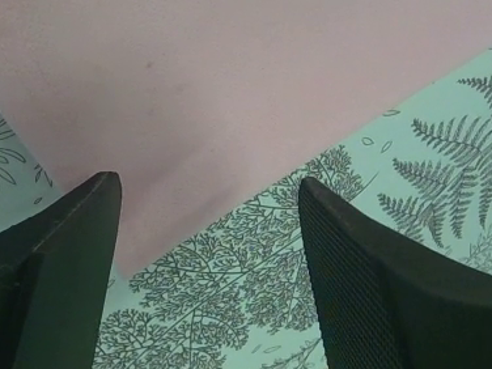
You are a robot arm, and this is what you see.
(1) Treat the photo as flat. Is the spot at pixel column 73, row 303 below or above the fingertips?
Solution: below
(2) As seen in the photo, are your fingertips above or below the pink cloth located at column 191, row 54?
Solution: below
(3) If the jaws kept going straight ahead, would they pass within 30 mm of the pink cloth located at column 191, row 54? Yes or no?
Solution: yes
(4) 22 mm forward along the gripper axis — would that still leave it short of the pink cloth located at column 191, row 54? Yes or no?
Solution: yes
